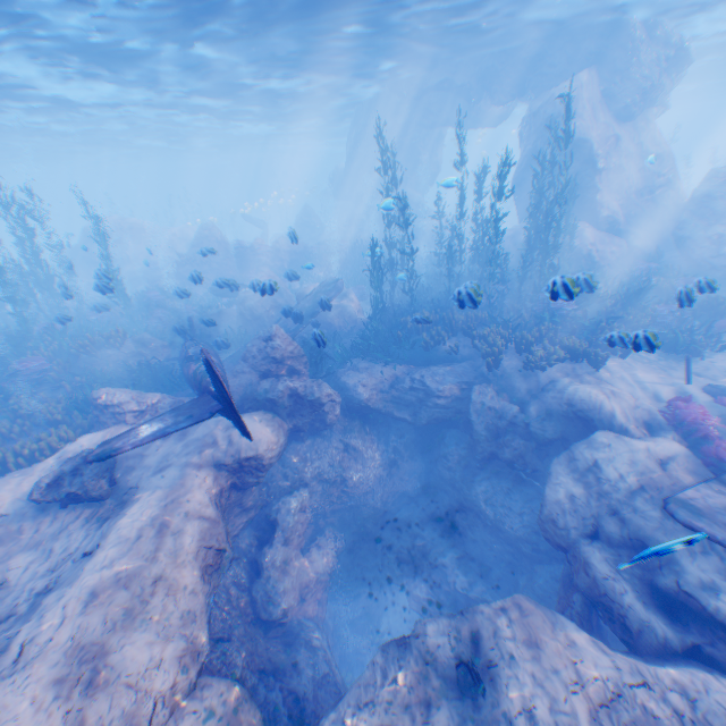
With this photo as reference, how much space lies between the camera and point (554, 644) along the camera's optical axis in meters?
5.72

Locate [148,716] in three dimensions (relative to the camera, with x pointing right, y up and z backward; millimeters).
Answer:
(-2771, -4555, -4680)

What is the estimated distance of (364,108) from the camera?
31.5m

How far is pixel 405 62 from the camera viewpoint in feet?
73.1

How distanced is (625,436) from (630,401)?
179cm

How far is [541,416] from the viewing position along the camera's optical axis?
10633 mm

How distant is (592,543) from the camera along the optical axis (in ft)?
24.7

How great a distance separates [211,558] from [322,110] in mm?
37693

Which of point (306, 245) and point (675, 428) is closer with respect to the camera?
point (675, 428)

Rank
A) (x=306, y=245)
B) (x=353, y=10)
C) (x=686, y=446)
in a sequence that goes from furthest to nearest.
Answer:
1. (x=306, y=245)
2. (x=353, y=10)
3. (x=686, y=446)

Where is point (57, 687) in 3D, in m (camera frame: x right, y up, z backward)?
(-3.91, -4.16, -4.64)

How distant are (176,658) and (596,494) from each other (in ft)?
27.7

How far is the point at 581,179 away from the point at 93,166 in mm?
69492

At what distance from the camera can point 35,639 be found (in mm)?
5105

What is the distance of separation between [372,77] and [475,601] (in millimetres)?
30143

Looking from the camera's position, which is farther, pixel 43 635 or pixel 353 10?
pixel 353 10

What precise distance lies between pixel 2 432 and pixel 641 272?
2634 centimetres

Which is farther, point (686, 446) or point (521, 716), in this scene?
point (686, 446)

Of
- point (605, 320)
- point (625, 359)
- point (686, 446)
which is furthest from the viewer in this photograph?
point (605, 320)

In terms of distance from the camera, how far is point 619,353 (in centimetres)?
1241

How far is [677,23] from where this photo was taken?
20000mm

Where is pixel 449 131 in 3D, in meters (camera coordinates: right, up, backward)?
(13.34, 35.65, -55.78)

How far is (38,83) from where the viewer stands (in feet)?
65.2
